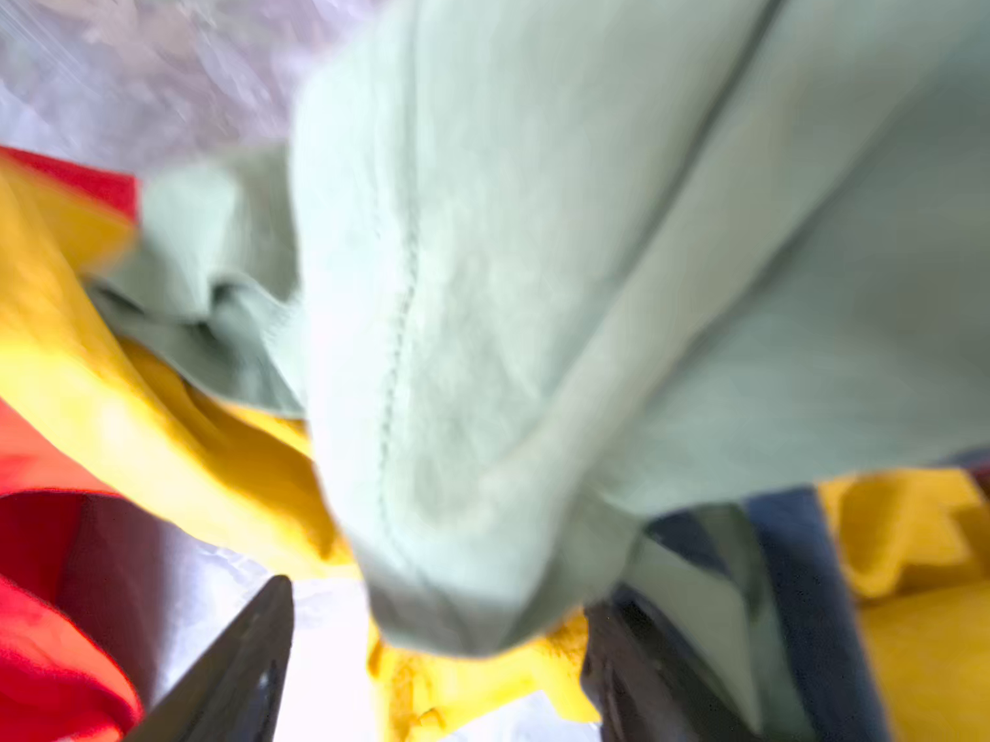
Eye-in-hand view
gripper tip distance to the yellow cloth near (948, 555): 12.3 centimeters
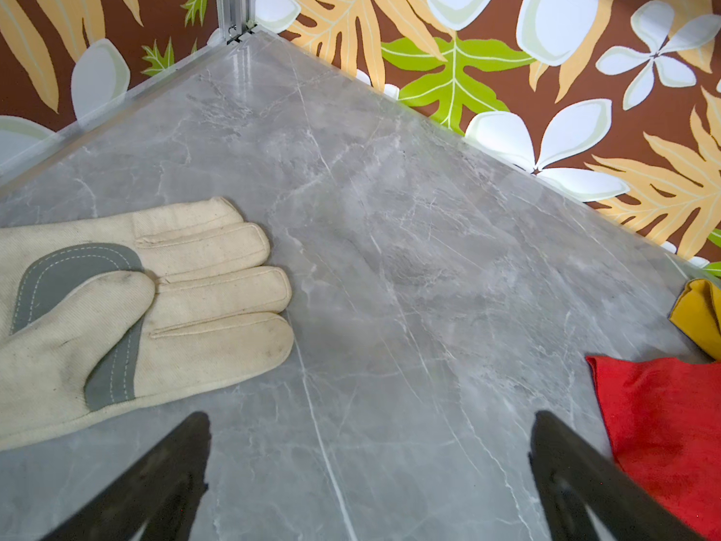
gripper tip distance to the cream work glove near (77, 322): 19.9 centimeters
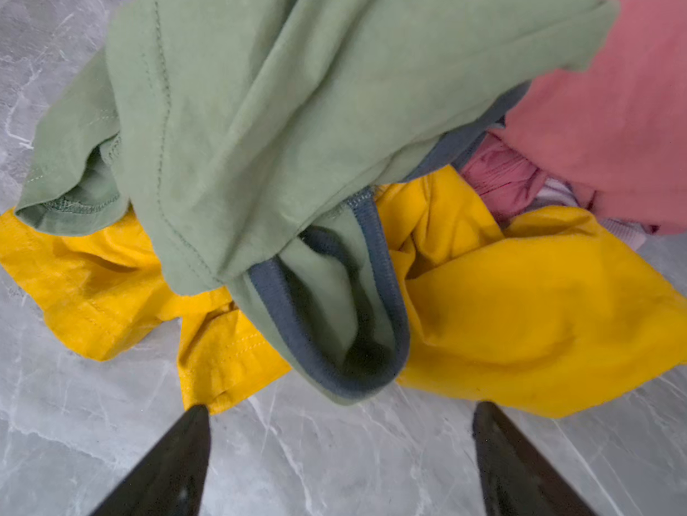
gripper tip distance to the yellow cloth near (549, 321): 12.5 centimeters
